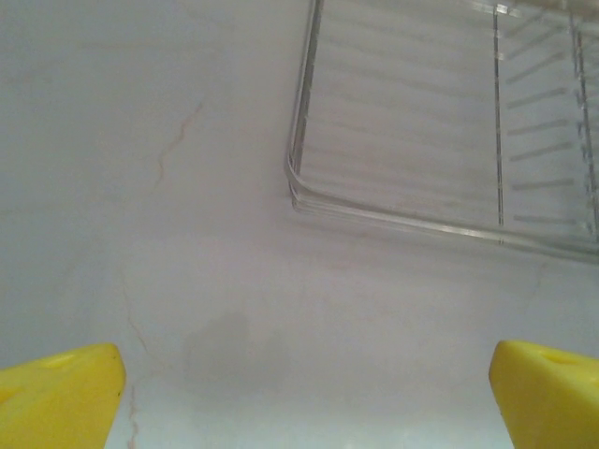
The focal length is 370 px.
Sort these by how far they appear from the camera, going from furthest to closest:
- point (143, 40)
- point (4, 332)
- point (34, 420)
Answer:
point (143, 40) > point (4, 332) > point (34, 420)

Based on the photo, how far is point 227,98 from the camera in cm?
34.7

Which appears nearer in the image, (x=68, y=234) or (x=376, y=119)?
(x=68, y=234)

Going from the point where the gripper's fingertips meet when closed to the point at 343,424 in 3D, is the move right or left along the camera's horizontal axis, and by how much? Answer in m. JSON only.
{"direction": "right", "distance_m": 0.033}

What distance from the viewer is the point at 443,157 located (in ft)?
1.224

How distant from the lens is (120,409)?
266mm

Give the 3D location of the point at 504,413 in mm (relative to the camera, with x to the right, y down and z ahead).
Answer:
(50, 47, 89)

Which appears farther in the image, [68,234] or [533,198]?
[533,198]

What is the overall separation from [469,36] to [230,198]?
340 millimetres

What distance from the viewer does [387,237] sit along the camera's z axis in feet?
1.113

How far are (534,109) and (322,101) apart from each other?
0.248m

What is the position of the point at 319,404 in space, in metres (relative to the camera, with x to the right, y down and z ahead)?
(0.016, 0.144, 0.292)

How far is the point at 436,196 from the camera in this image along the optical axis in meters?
0.360

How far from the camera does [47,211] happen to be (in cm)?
29.3

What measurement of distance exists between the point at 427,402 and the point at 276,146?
260 mm

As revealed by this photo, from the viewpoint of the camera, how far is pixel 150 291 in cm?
29.1

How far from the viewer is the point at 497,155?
38.6 centimetres

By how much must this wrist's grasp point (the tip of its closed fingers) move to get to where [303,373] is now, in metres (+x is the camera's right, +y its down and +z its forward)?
(0.001, 0.086, 0.202)

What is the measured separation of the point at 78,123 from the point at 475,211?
0.378 m

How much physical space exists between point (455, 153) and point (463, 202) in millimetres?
53

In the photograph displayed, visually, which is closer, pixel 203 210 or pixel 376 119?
pixel 203 210

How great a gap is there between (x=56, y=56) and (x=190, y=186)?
0.565 ft

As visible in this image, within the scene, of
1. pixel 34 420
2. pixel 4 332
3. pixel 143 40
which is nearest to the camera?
pixel 34 420

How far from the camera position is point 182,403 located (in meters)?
0.275

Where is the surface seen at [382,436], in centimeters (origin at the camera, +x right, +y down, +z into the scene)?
(6.6, 17.1, 29.4)

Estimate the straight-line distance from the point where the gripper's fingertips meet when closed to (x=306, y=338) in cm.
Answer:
21.8

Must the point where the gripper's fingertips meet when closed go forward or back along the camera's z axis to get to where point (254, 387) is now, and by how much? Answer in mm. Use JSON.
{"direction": "forward", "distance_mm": 193}
